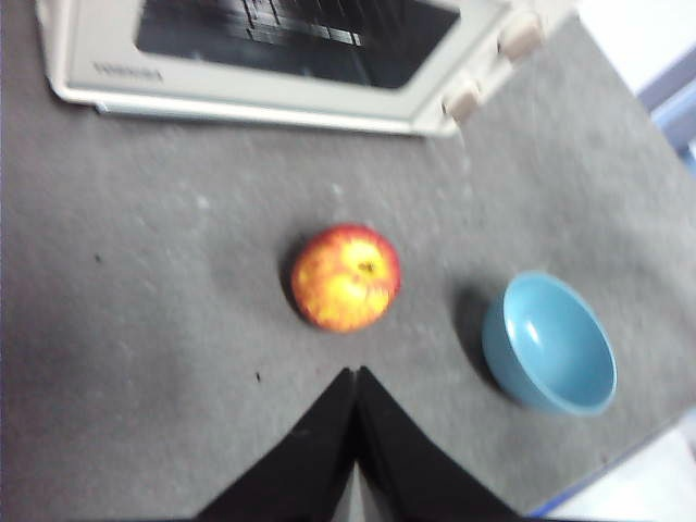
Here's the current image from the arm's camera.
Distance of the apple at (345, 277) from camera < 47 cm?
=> yes
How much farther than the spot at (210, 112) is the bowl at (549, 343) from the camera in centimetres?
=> 8.3 cm
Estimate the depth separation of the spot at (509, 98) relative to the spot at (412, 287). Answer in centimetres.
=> 27.0 cm
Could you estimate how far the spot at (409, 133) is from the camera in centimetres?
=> 54.1 cm
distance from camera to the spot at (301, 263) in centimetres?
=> 33.4 cm
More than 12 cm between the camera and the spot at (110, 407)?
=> yes
